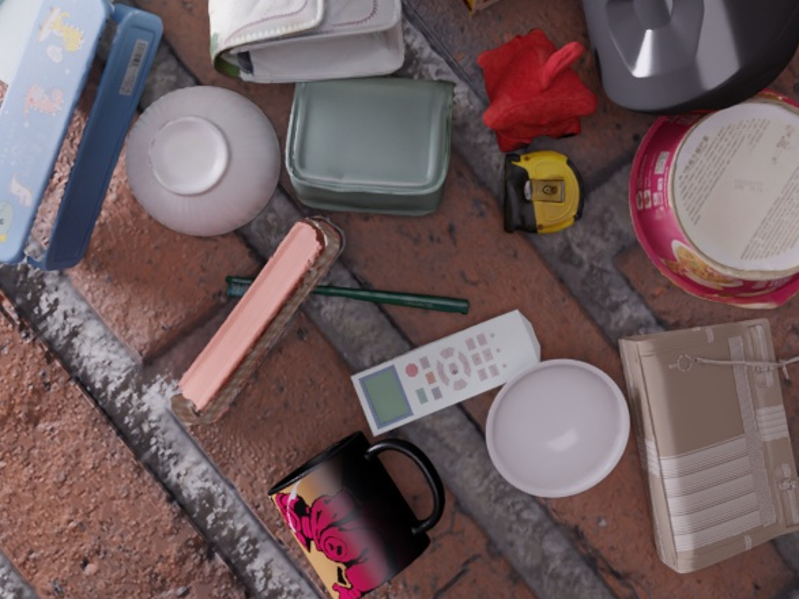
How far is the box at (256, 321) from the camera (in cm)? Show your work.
Edge pixels: (330, 222), (183, 423)
True size ≈ 18.9 cm
Size in the image = √((330 − 183)² + (423 − 222)²) = 249 px
Focal length ≈ 1250 px
Distance from the camera = focal length × true size ÷ size in the image = 1250 × 18.9 ÷ 249 = 94.9 cm
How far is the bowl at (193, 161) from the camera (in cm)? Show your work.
Edge pixels: (124, 159), (282, 159)
True size ≈ 12.0 cm
Size in the image = 282 − 124 = 158 px
Distance from the camera = focal length × true size ÷ size in the image = 1250 × 12.0 ÷ 158 = 94.9 cm
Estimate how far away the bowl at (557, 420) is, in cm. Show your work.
Edge pixels: (484, 428), (631, 428)
True size ≈ 11.3 cm
Size in the image = 631 − 484 = 147 px
Distance from the camera = focal length × true size ÷ size in the image = 1250 × 11.3 ÷ 147 = 96.1 cm
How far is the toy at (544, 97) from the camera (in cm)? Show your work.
Edge pixels: (482, 118), (592, 89)
True size ≈ 8.5 cm
Size in the image = √((592 − 482)² + (118 − 89)²) = 114 px
Distance from the camera = focal length × true size ÷ size in the image = 1250 × 8.5 ÷ 114 = 93.2 cm
